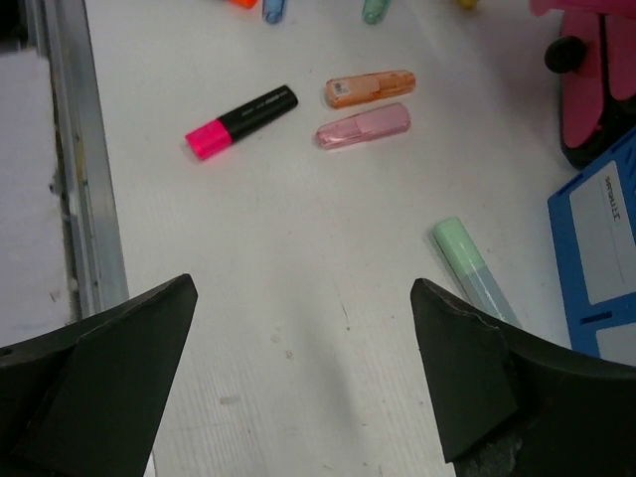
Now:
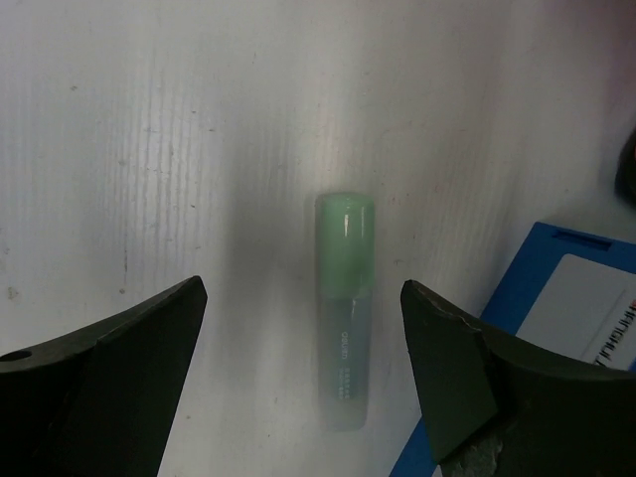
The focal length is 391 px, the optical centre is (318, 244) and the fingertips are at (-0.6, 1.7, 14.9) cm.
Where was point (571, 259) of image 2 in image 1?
[573, 194]
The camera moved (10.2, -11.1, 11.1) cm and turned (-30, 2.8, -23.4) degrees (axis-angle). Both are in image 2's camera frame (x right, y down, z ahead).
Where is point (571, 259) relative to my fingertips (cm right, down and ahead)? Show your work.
Same point in image 1: (573, 194)
Lens distortion: small
Without the rotation = (573, 194) rotated by (30, -2.8, 23.4) degrees = (624, 89)
Shift in y = 89 - 259 = -170 px
Pixels from centre = 89 - 244 = -155 px
Depth = (focal length × move down - pixels from centre × move ahead) / shift = (391 × (-11.1) - (-155) × 11.1) / (-170) = (-4340.1 - (-1720.5)) / (-170) = -2619.6 / (-170) = 15.4 cm
Right of the camera = (x - centre x) × depth / focal length = (571 - 318) × 15.4 / 391 = 10.0 cm
Down from the camera = (y - centre y) × depth / focal length = (259 - 244) × 15.4 / 391 = 0.6 cm
Offset = (right, down, depth) - fingertips = (10.0, 0.6, 15.4) - (-0.6, 1.7, 14.9) = (10.6, -1.1, 0.5) cm
Between the fingers? no
